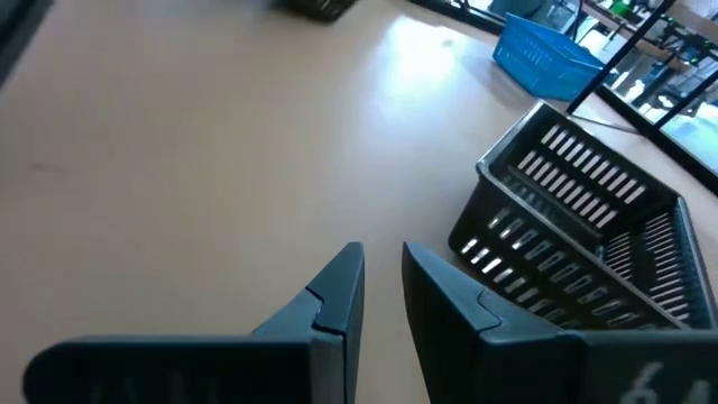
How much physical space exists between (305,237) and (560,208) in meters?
0.20

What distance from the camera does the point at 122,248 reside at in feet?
0.40

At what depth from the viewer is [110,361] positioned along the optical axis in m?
0.03

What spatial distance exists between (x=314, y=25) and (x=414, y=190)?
0.20 m

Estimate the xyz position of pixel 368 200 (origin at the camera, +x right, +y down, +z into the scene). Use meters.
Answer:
(0.005, -0.002, 0.192)

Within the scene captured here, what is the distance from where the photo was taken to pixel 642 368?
3.6 centimetres

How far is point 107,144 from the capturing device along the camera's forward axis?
150mm

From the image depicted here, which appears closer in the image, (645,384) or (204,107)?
(645,384)

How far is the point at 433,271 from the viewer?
85mm

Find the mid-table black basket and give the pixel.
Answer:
(583, 240)

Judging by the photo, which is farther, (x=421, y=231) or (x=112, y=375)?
(x=421, y=231)

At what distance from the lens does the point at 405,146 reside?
0.803 feet

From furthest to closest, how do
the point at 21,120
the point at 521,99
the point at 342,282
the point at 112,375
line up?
the point at 521,99, the point at 21,120, the point at 342,282, the point at 112,375

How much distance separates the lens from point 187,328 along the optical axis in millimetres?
114

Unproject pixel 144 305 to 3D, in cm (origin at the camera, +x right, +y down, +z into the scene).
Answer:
(-6.7, 3.2, 11.3)

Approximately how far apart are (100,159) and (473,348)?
15.2 cm

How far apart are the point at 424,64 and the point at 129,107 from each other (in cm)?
28.7

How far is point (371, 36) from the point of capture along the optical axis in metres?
0.37
